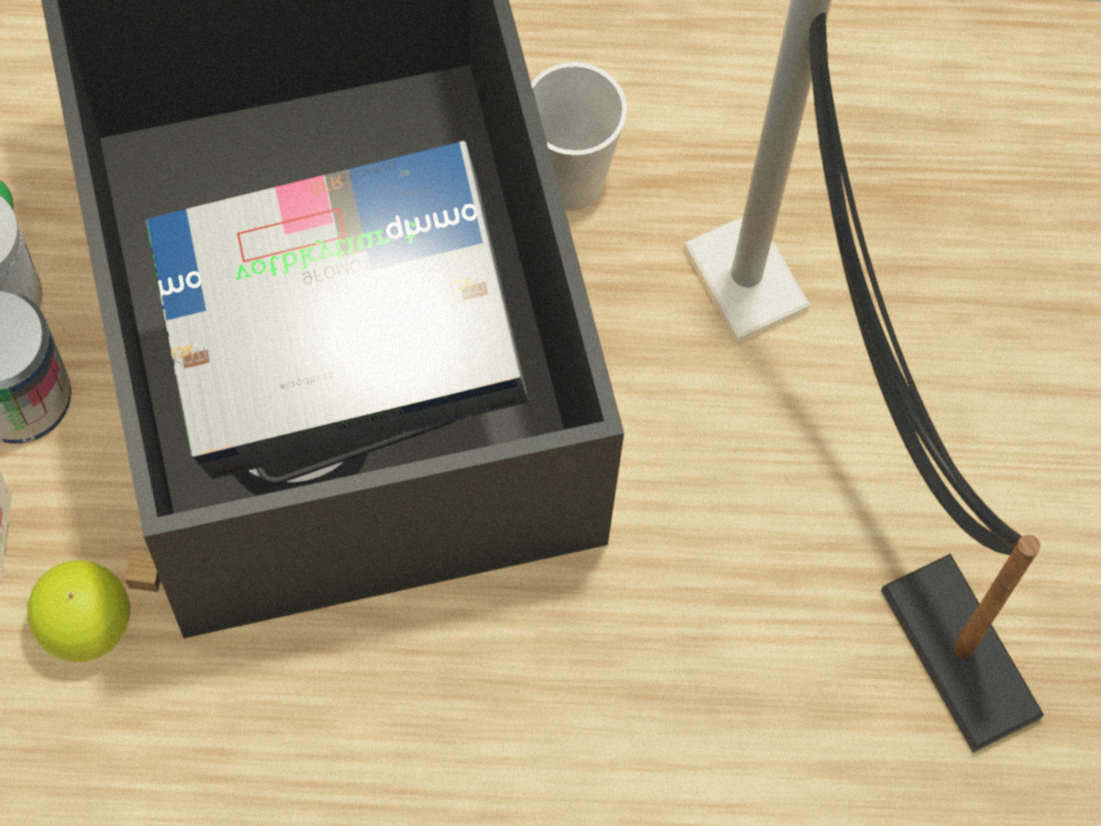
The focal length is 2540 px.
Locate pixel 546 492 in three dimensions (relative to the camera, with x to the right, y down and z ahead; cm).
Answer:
(-0.3, 5.1, 163.8)

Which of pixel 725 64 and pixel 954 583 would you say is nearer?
pixel 954 583

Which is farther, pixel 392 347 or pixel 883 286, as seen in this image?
pixel 883 286

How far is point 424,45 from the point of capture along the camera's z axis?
6.111ft

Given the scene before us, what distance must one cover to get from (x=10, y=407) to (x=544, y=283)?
372mm

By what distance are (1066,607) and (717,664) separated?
9.76 inches

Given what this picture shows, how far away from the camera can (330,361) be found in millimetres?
1622

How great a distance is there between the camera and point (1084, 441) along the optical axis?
1811 millimetres

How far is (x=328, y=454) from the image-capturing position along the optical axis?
1.717 m

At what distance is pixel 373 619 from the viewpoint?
1.751 meters

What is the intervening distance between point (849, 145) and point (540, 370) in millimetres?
294

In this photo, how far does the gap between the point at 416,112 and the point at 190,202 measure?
0.591 ft

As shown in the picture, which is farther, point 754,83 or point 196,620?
point 754,83

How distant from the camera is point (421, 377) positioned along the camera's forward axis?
1.614 metres

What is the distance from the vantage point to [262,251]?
1.646 metres

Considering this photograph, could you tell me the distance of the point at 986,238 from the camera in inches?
73.52

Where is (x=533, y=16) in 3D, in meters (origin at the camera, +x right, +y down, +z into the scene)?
(-0.013, -0.300, 1.925)
